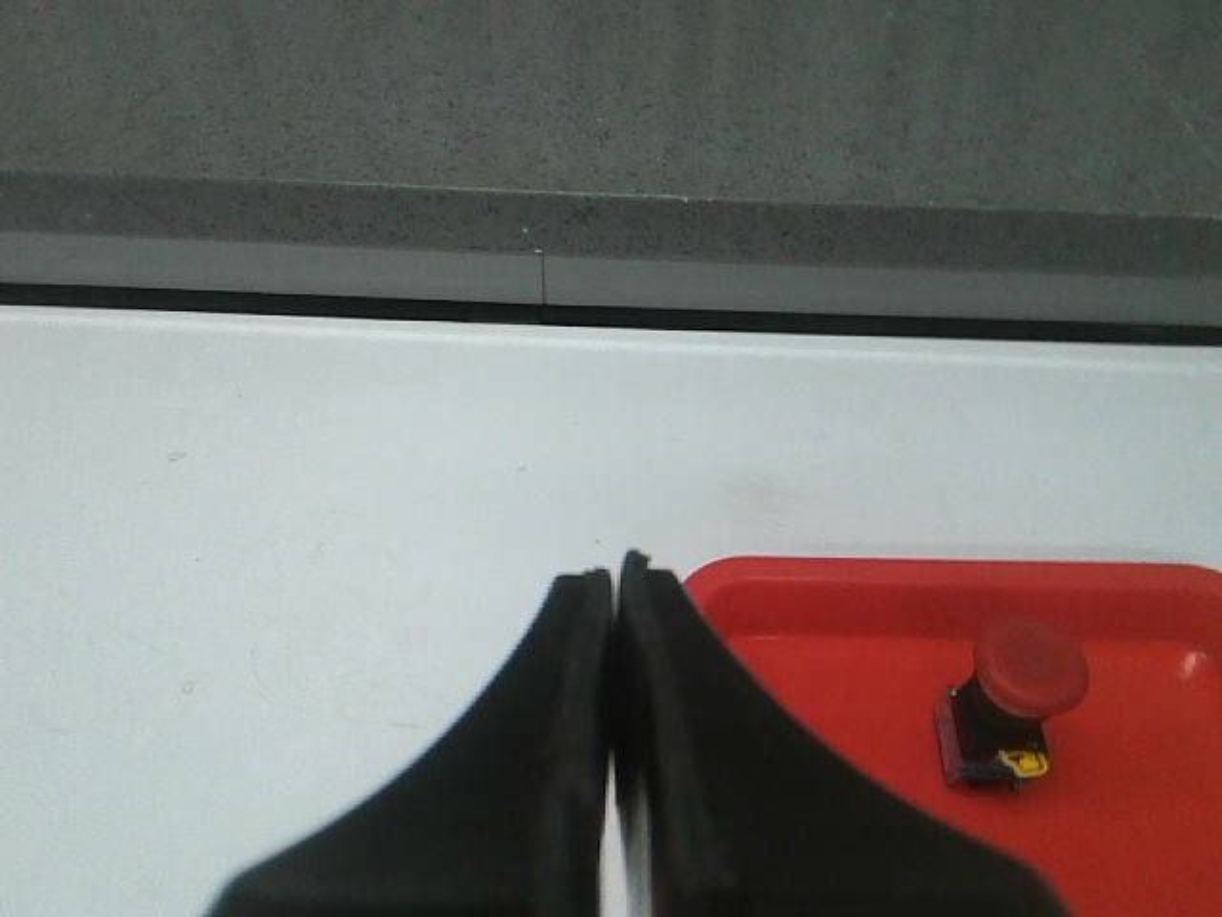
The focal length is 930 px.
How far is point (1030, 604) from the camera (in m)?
0.411
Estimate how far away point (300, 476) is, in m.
0.488
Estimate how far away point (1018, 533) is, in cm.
46.5
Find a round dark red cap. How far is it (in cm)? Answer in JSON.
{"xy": [1033, 673], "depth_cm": 32.7}
